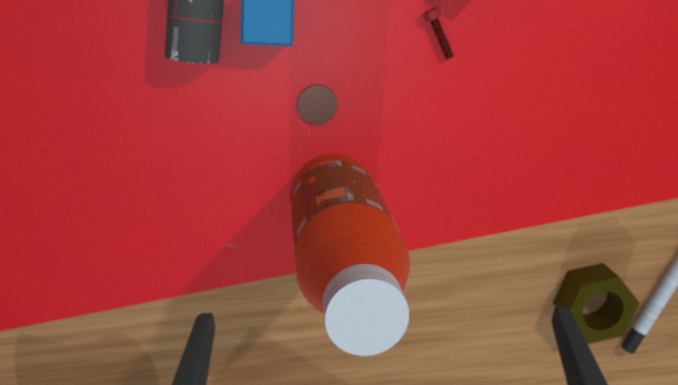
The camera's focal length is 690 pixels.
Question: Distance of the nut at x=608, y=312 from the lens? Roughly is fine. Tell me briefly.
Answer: I'd estimate 41 cm.

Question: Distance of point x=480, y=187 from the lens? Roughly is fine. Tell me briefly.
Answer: I'd estimate 39 cm.

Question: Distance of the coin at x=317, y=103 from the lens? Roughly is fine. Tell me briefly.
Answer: I'd estimate 36 cm.

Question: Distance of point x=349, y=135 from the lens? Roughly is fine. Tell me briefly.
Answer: I'd estimate 37 cm.

